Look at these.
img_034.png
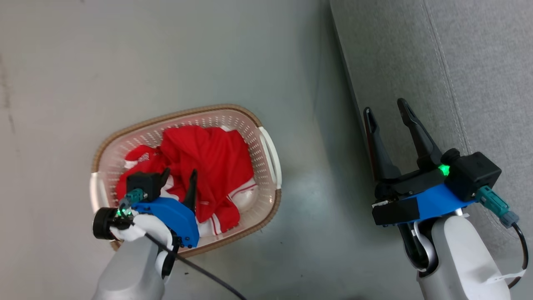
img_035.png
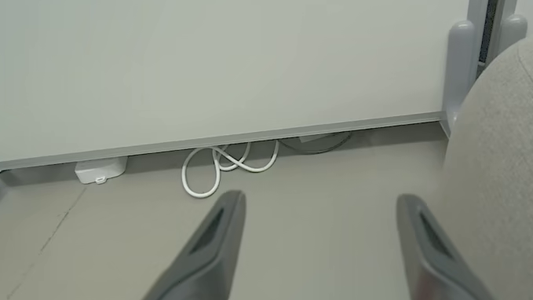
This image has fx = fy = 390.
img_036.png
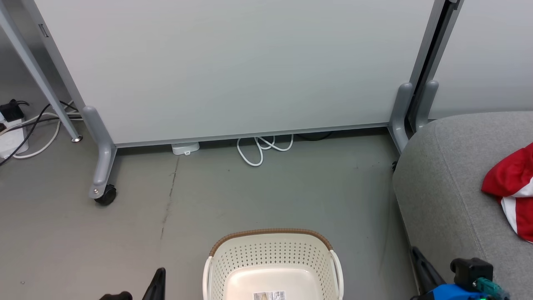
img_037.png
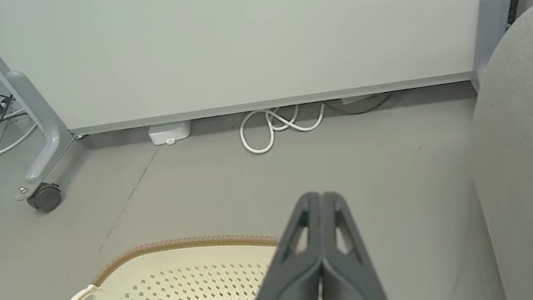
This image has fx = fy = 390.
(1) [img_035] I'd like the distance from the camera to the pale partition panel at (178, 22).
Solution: About 0.625 m
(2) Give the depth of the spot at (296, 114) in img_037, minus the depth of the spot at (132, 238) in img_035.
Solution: 0.211 m
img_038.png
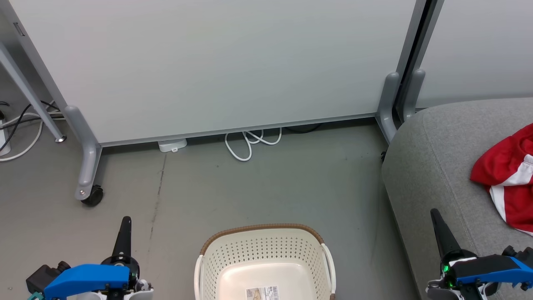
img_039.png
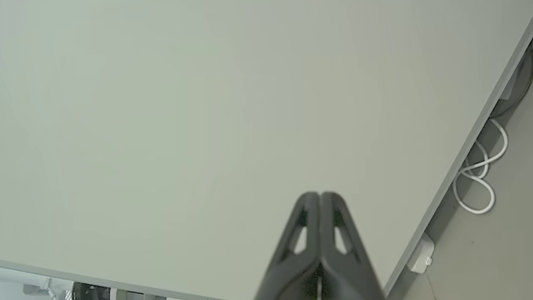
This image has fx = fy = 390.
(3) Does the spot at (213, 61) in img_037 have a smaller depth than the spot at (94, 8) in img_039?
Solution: No
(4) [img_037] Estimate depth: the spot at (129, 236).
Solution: About 0.767 m
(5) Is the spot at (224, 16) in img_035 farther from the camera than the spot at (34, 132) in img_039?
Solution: No
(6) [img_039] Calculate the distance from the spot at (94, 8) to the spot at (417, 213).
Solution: About 0.733 m
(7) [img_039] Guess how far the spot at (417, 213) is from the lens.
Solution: About 0.829 m
